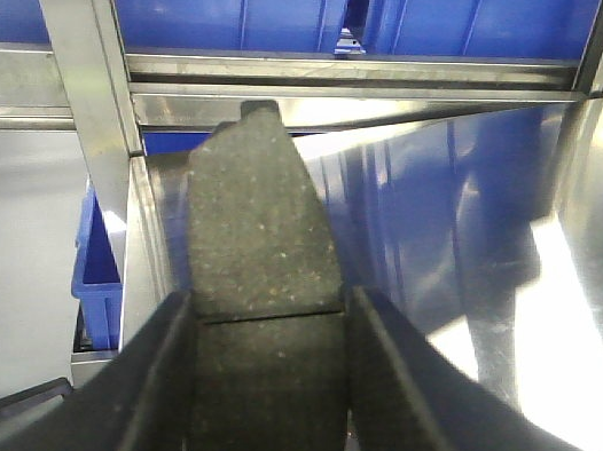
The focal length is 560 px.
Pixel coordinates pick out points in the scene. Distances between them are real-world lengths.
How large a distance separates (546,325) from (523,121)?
32.2 centimetres

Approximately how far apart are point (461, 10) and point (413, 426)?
2.402ft

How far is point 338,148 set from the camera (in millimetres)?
648

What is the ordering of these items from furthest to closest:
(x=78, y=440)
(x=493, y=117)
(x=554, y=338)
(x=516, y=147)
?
(x=493, y=117) → (x=516, y=147) → (x=554, y=338) → (x=78, y=440)

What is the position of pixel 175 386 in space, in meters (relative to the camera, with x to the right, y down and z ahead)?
(-0.021, 0.027, 0.096)

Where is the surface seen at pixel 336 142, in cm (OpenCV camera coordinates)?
(4.1, -9.7, 65.7)

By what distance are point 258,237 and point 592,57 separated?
28.77 inches

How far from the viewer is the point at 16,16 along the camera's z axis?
23.85 inches

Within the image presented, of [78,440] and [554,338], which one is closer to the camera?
[78,440]

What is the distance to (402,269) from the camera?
0.499 m

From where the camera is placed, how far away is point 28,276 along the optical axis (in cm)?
160.5

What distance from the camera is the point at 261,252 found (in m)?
0.116

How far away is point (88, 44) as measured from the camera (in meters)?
0.546

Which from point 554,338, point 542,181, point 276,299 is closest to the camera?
point 276,299

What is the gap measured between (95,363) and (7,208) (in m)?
1.084

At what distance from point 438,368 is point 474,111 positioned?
2.252 ft

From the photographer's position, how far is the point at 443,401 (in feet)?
0.262

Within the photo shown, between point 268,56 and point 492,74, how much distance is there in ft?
0.958

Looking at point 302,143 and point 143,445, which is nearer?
point 143,445

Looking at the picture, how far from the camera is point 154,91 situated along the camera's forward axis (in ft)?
2.003

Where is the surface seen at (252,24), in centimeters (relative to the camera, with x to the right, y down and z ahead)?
(-5.9, -24.6, 67.9)

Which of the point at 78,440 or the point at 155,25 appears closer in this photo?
the point at 78,440

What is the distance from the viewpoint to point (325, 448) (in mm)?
117
